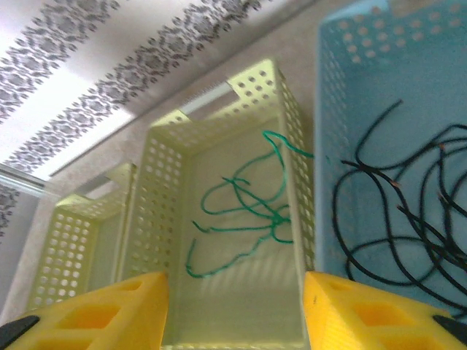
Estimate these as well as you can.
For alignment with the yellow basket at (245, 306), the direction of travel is right.
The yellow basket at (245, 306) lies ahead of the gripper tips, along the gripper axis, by 0.139m.
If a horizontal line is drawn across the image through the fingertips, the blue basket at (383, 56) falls above it.
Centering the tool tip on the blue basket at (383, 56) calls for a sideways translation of 0.161m right.
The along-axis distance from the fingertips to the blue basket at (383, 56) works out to 0.262m.
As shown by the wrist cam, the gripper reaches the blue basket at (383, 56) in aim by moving up.
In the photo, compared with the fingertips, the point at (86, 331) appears lower.
